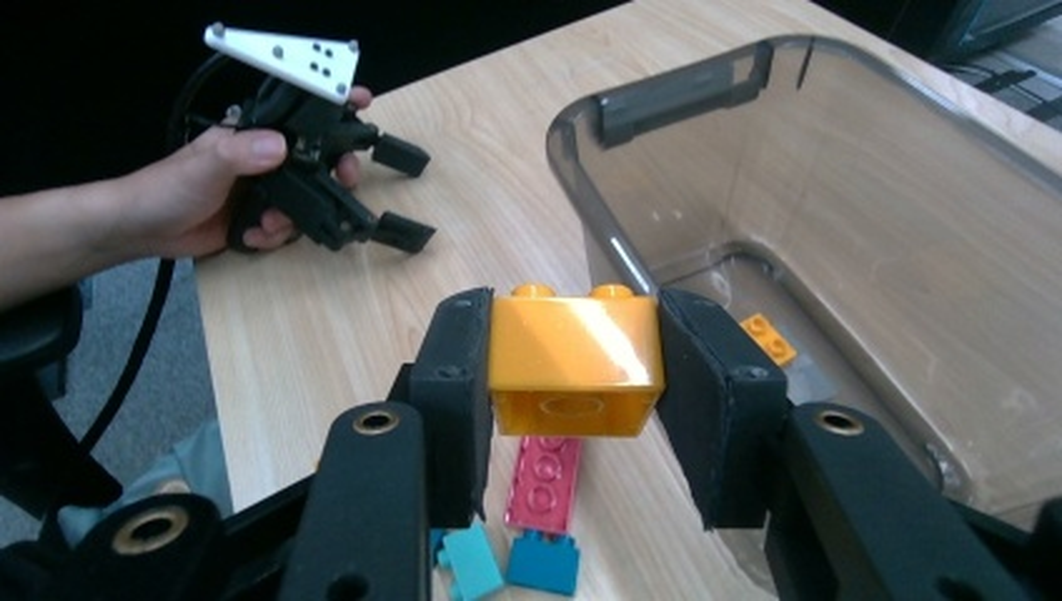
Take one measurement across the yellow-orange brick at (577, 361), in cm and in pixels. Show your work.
True span ≈ 2.7 cm
Edges: (577, 299), (577, 436)
Apparent span = 436 - 299 = 137 px
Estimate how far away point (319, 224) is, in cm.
32.9
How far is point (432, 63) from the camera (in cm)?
75.4
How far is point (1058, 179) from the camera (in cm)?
20.0
